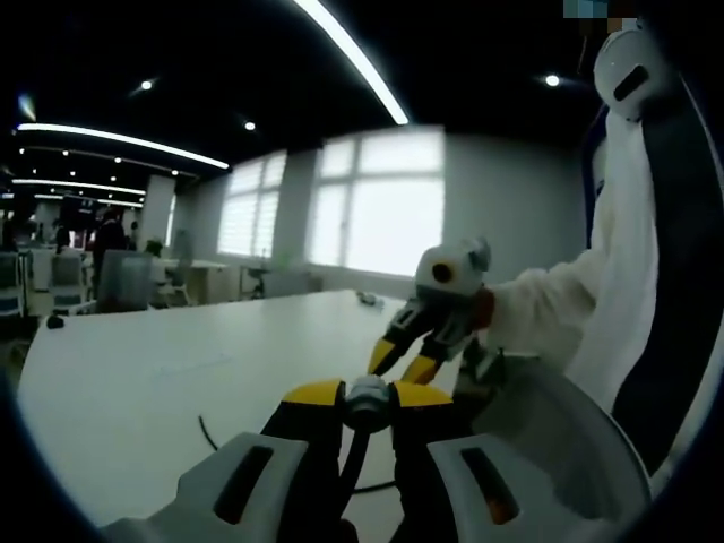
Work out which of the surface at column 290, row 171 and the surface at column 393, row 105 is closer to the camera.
The surface at column 393, row 105
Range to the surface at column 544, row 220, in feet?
About 6.0 feet
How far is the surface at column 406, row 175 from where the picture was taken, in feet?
About 8.2 feet
